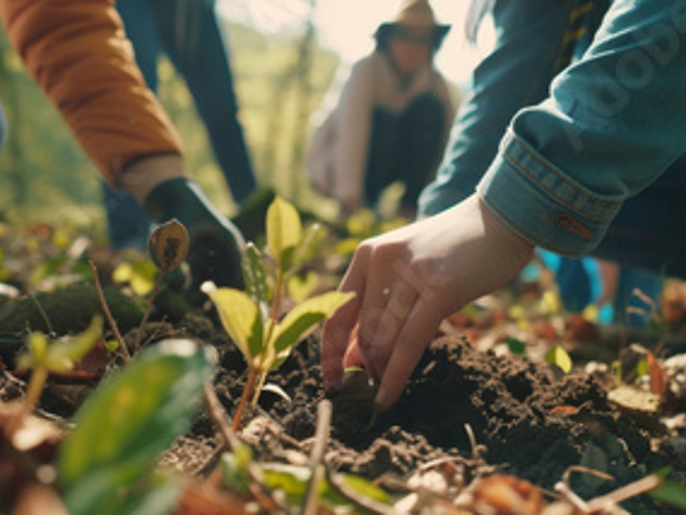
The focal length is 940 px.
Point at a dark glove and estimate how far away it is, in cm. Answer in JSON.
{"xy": [203, 232], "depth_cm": 105.5}
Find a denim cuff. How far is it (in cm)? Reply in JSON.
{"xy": [545, 200], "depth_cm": 68.9}
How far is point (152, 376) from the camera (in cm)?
40.0
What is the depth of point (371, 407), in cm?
69.7
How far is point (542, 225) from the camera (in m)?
0.69
